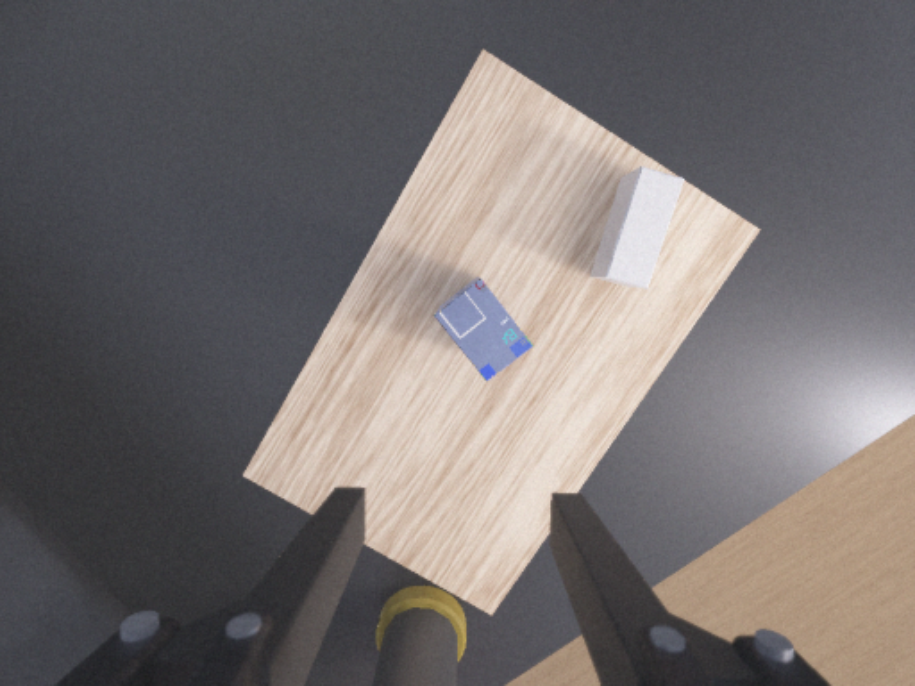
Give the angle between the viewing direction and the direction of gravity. 9°
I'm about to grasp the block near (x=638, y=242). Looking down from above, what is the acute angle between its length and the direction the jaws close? 76°
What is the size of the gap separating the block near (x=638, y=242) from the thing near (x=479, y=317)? 0.079 metres
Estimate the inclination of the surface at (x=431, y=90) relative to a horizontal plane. 0°
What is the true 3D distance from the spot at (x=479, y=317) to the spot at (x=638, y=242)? 0.145 metres
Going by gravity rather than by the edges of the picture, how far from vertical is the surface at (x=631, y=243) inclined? 90°
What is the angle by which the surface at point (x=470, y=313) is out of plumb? 90°
